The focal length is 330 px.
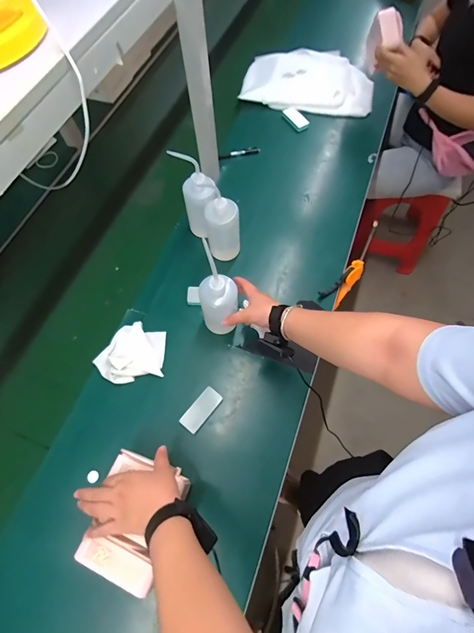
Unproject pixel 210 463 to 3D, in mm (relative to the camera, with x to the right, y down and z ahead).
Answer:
(-52, 288, 645)

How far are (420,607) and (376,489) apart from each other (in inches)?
3.91

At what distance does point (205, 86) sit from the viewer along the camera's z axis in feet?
2.288

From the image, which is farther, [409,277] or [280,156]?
[409,277]

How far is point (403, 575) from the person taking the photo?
0.740ft

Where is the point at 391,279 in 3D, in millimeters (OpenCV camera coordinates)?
(738, -174, 1572)

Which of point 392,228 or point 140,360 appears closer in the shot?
point 140,360

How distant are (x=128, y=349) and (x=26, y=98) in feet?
1.504

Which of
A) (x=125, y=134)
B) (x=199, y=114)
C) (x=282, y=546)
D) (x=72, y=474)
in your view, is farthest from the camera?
(x=282, y=546)

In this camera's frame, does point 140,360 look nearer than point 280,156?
Yes

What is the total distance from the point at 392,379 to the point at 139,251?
83.8cm

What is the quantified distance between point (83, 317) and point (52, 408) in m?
0.212

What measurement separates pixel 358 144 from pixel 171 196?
581 mm

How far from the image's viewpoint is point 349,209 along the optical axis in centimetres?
92.6

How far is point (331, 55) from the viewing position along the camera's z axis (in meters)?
1.050

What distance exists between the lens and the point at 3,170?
391 mm

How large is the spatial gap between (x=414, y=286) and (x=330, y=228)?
0.869m

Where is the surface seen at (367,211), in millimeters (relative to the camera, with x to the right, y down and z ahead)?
(485, -390, 1221)

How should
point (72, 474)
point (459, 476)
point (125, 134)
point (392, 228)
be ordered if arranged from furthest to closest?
point (392, 228)
point (125, 134)
point (72, 474)
point (459, 476)

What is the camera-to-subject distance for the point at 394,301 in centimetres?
158.2

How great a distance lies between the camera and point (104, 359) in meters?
0.705

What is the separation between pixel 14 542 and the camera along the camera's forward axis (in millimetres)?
594

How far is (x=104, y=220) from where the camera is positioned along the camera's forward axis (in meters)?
1.048
